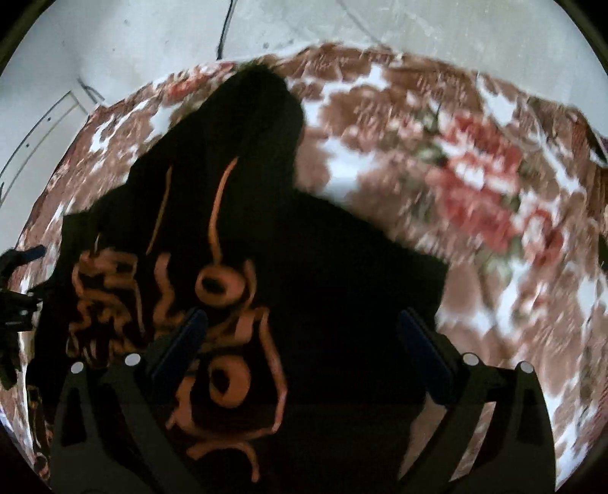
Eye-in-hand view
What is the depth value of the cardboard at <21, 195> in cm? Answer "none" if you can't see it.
none
Is it more than 20 centimetres from the camera to the point at <292, 61>? Return a boolean.
true
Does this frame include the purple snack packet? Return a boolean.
false
